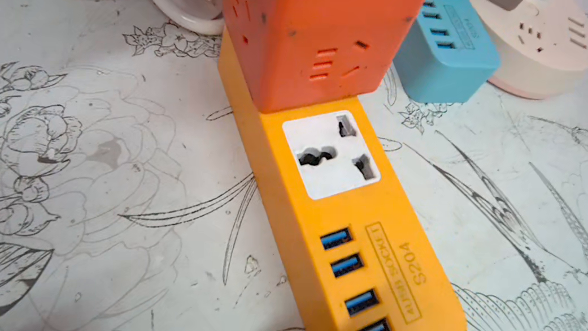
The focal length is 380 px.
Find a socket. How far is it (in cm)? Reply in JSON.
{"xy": [377, 301], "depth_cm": 13.3}
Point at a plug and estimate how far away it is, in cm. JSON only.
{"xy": [448, 56], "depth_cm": 20.5}
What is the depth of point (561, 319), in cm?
18.2
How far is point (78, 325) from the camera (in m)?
0.13
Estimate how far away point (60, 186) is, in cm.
14.7
